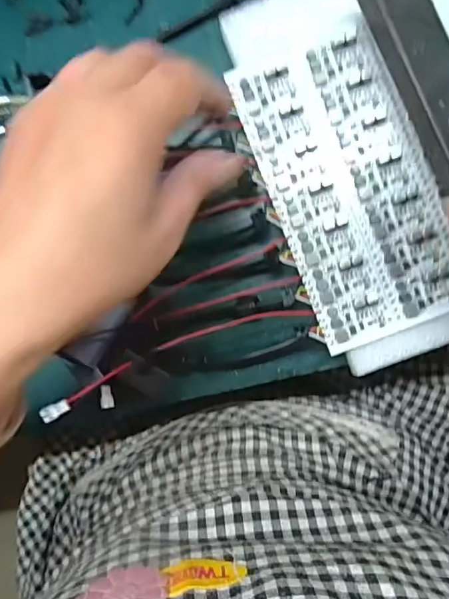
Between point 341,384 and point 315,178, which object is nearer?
point 315,178

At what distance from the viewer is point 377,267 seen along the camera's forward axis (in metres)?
0.268

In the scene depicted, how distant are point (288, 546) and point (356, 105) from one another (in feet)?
0.774

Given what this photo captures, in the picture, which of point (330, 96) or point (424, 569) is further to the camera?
point (330, 96)

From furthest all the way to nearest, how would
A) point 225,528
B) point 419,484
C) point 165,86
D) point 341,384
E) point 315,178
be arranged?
point 341,384 → point 419,484 → point 315,178 → point 225,528 → point 165,86

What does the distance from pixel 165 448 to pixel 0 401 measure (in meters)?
0.181

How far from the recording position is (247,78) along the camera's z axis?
0.276 meters

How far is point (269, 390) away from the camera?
0.380 m

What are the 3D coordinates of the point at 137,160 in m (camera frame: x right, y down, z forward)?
(-0.031, -0.050, 0.171)

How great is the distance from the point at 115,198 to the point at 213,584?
0.162m

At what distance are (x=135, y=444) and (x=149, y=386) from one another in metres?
0.142

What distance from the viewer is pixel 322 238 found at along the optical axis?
0.895 ft

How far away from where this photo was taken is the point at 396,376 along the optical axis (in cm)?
39.7

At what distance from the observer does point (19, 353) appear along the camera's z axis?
0.172 meters

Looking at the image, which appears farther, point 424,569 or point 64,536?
point 64,536

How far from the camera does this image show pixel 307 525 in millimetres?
249

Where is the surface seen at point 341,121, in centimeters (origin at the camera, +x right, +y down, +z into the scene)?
(6.7, -10.1, 27.1)

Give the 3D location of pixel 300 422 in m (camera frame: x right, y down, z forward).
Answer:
(0.057, 0.091, 0.347)

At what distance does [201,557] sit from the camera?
0.217 metres

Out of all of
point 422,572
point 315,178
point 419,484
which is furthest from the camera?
point 419,484

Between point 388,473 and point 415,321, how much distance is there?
0.422ft

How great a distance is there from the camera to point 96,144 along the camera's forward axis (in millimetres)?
162

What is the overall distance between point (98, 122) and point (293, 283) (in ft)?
0.490
